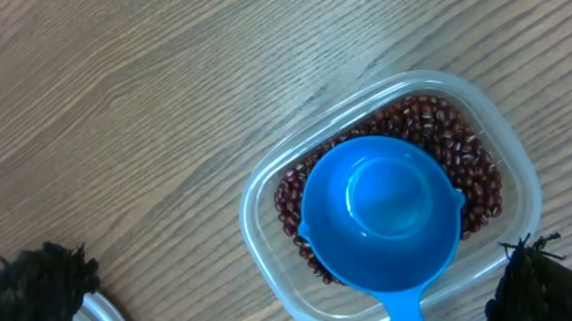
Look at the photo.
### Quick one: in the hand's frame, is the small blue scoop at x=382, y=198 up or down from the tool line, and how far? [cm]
down 9.2 centimeters

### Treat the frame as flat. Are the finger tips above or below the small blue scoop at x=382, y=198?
below

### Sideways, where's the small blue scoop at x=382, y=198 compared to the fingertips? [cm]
right 5.3 centimeters

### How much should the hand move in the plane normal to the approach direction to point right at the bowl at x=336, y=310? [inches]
right 0.9 inches, down 5.7 inches

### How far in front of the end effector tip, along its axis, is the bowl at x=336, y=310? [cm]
11.4 centimeters

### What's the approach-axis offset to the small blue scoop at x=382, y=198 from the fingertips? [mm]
153 millimeters

